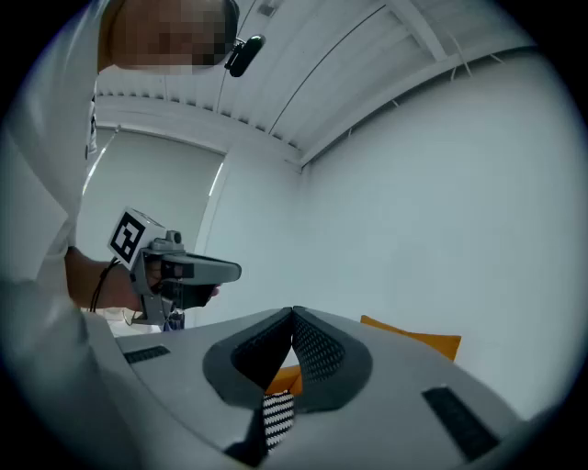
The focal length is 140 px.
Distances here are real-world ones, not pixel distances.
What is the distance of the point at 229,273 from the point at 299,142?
2.099 meters

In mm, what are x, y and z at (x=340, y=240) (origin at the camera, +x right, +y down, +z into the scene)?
(385, 35, 1117)

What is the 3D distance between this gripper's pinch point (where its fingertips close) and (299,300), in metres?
1.346

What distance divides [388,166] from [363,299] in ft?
3.228

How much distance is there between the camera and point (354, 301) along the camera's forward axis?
2.764 feet

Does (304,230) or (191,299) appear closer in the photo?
(191,299)

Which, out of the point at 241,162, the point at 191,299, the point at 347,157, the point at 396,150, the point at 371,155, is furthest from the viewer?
the point at 241,162

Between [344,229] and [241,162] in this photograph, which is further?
[241,162]

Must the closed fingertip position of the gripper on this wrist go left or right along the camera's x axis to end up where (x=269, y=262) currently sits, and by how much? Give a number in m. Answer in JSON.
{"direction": "left", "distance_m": 0.250}

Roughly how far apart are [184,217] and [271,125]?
60.80 inches

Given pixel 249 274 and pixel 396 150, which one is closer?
pixel 396 150

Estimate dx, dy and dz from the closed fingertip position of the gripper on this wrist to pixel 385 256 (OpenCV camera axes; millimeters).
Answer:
(571, 70, 655)

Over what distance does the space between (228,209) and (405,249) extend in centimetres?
150.8

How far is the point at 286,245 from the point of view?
1.563m

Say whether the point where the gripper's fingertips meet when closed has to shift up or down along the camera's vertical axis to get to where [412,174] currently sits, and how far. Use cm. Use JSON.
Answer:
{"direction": "up", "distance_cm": 46.0}

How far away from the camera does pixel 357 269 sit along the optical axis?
0.904m

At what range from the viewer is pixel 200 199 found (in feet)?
4.407

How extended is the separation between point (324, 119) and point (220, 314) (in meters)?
2.330

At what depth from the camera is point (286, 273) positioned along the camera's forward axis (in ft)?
4.889

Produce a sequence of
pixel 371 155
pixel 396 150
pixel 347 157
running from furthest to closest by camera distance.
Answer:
pixel 347 157 → pixel 371 155 → pixel 396 150

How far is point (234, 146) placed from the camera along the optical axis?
4.860 feet

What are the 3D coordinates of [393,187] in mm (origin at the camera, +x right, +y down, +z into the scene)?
(690, -341, 809)

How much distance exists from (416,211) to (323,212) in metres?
0.862

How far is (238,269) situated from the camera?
6.63 inches

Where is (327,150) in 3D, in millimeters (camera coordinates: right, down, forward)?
(447, -1164, 1650)

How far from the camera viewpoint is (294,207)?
5.698 ft

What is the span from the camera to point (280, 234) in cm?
155.7
